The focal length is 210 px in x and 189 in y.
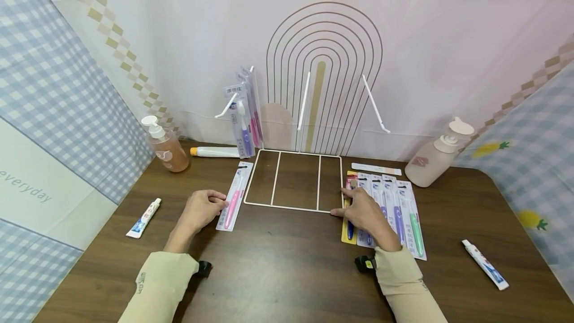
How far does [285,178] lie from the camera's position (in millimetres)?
611

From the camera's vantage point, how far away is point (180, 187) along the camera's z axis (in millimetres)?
583

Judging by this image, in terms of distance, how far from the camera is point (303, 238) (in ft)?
1.625

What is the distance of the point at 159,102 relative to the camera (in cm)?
55.9

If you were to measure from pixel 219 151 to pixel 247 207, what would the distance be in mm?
218

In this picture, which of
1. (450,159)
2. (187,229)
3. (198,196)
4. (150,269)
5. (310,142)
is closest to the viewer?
(150,269)

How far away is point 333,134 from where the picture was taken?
61.2 cm

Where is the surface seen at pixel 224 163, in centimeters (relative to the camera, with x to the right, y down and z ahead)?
(-18.0, 0.5, 63.8)

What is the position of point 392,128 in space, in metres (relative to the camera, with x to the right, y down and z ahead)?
(0.282, -0.097, 0.562)

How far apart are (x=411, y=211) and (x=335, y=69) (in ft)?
1.386

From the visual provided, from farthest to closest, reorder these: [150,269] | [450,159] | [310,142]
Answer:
[310,142]
[450,159]
[150,269]

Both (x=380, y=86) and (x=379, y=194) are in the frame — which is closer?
(x=380, y=86)

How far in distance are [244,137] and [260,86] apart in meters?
0.151

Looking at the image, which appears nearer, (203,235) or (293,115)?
(203,235)

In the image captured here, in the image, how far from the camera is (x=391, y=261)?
377 millimetres

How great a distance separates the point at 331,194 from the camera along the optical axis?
574 millimetres

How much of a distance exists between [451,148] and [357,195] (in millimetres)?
251

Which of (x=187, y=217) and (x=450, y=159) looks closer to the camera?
(x=187, y=217)

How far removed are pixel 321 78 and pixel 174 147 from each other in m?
0.410

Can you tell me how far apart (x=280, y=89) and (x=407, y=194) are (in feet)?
1.481

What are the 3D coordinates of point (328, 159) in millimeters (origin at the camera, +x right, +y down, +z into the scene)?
(134, -7, 661)

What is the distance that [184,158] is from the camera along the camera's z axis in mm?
593

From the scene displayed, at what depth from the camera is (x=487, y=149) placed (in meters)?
0.582
